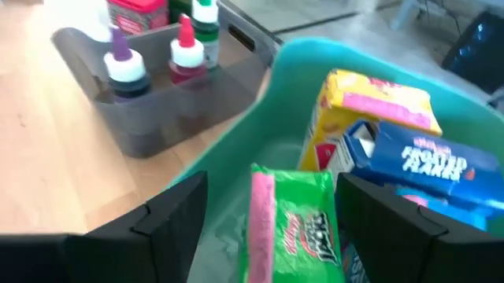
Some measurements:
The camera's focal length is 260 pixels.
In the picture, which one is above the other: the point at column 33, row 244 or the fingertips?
the fingertips
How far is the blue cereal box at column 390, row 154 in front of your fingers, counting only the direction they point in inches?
0.8 in
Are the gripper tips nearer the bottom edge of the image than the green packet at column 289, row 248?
no
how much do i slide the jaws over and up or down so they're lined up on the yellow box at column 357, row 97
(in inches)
2.3 in right, 0.9 in up
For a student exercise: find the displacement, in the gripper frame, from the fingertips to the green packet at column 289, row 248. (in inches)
0.2 in right, 0.6 in down, 0.9 in back
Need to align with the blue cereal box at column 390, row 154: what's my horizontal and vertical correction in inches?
2.3 in right, 0.2 in up
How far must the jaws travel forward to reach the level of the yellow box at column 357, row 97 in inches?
2.7 in
